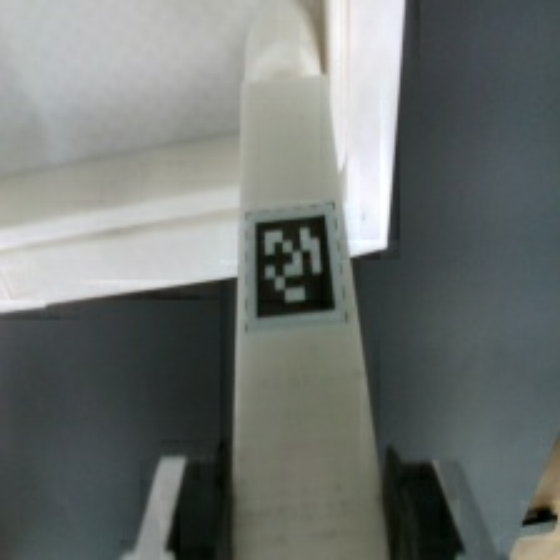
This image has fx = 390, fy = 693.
Which one's nearer, the spot at x=228, y=246 or the spot at x=43, y=363?
Answer: spot at x=228, y=246
Which one's nearer, the spot at x=38, y=198 or the spot at x=136, y=531?
Answer: spot at x=38, y=198
Which one's nearer, the spot at x=68, y=76 or the spot at x=283, y=346?
Answer: spot at x=283, y=346
